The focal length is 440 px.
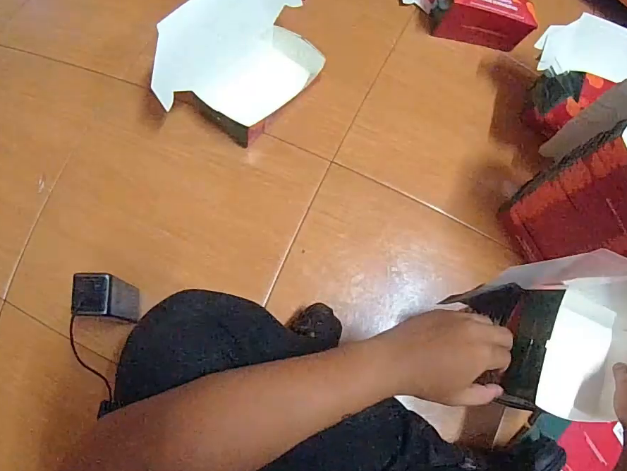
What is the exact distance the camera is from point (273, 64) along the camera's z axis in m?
0.65

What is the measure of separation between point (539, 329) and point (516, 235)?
1.009 feet

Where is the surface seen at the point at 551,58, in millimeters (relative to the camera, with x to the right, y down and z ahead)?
(385, -322, 619)

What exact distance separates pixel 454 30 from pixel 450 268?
47.0 cm

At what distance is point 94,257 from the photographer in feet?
1.92

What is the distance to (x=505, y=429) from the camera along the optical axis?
1.965 ft

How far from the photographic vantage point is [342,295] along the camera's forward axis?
2.008 ft

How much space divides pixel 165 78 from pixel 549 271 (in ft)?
1.73

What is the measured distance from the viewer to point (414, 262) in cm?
62.6

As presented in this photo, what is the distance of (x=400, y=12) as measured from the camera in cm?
76.2

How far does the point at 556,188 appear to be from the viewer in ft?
1.66

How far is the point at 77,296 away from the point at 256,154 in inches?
13.10

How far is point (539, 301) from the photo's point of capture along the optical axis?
378 mm

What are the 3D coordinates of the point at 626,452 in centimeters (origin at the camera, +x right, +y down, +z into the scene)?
(32.0, 21.7, 31.9)

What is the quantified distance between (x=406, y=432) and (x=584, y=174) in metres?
0.39

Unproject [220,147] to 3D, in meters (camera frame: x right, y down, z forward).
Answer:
(-0.144, -0.136, 0.648)

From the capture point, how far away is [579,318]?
1.514 feet
